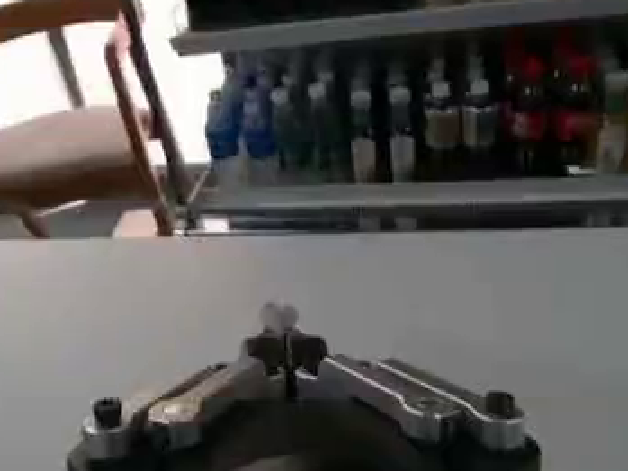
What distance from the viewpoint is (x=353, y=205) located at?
1147mm

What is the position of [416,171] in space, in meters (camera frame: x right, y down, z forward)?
(0.196, -0.124, 1.170)

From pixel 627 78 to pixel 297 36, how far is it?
0.55 meters

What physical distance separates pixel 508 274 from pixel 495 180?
2.697 feet

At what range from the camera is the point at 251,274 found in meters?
0.38

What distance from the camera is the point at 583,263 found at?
0.35 meters

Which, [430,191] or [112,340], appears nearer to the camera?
[112,340]

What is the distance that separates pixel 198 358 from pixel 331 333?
7.4cm

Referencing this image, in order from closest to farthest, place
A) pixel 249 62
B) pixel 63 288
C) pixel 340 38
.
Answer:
pixel 63 288 → pixel 340 38 → pixel 249 62

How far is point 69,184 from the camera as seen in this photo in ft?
4.22

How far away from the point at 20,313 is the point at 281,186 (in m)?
0.89

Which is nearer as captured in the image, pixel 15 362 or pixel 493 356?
pixel 493 356

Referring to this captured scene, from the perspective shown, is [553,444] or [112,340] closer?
[553,444]

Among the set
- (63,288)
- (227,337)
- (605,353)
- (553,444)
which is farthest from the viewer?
(63,288)

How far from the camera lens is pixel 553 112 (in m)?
1.06

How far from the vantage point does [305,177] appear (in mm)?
1211

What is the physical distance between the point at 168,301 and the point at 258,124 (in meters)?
0.84

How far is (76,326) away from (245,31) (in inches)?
31.98

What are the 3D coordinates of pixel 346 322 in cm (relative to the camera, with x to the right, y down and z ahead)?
(1.7, 4.8, 33.2)

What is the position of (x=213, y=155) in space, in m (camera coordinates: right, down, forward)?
(-0.210, -0.165, 1.218)

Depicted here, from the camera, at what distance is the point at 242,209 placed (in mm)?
1207

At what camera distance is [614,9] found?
94.2cm

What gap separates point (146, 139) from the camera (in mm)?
1352
